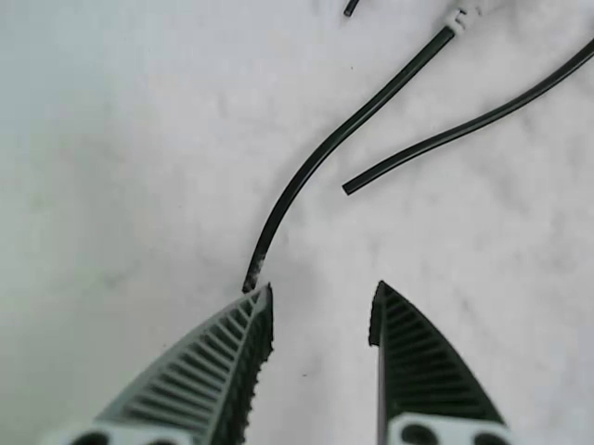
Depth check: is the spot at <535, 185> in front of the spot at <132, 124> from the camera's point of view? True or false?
True
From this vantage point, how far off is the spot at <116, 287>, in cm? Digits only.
15.8
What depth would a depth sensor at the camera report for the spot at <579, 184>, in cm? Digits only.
13.3
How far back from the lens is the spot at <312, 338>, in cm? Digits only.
14.5
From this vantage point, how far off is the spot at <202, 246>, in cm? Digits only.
15.3
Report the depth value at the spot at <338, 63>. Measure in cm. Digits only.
14.6
